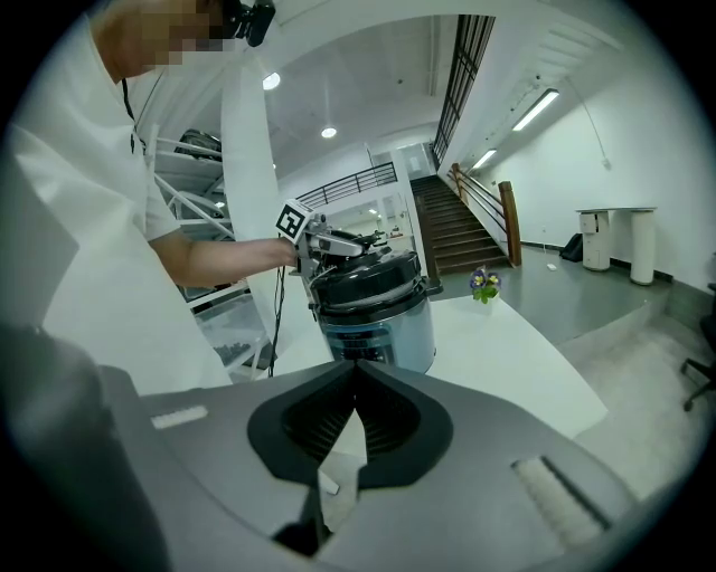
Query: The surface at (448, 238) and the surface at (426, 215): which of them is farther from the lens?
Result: the surface at (448, 238)
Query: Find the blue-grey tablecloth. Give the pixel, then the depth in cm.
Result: no blue-grey tablecloth visible
